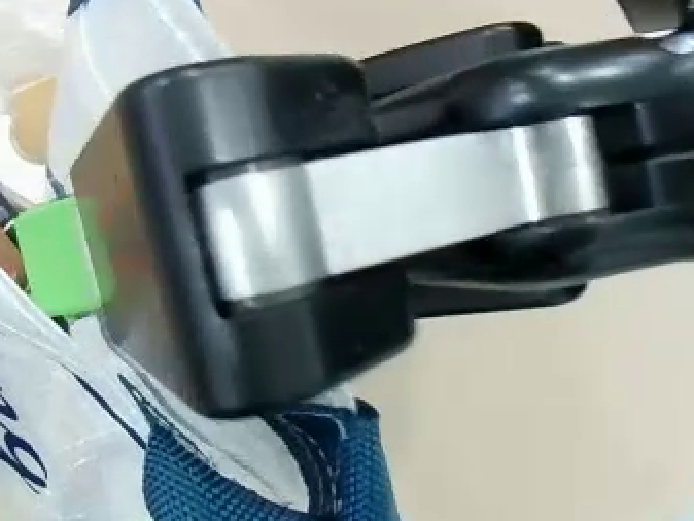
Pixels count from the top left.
* **distance from the surface at (462,417) to the surface at (608,519):** 17.9 centimetres
* **distance from the surface at (443,359) to the surface at (200,493):** 38.7 centimetres
* **distance from the surface at (419,431) to the surface at (435,375):** 3.9 centimetres
* **the surface at (462,417) range from camera:** 49.0 centimetres
* **the surface at (435,375) observed depth:** 48.4 centimetres
* **sensor-to-surface at (608,519) distance:** 55.0 centimetres
* **depth reading for the surface at (200,493):** 11.5 centimetres
